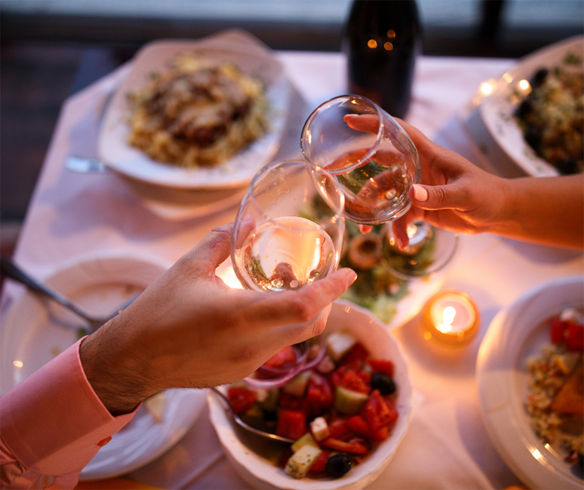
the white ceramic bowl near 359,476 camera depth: 51 centimetres.
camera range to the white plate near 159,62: 89 centimetres.
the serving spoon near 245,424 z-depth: 56 centimetres.
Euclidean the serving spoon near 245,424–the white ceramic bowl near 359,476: 11 centimetres.
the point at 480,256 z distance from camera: 72 centimetres.
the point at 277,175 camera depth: 48 centimetres.
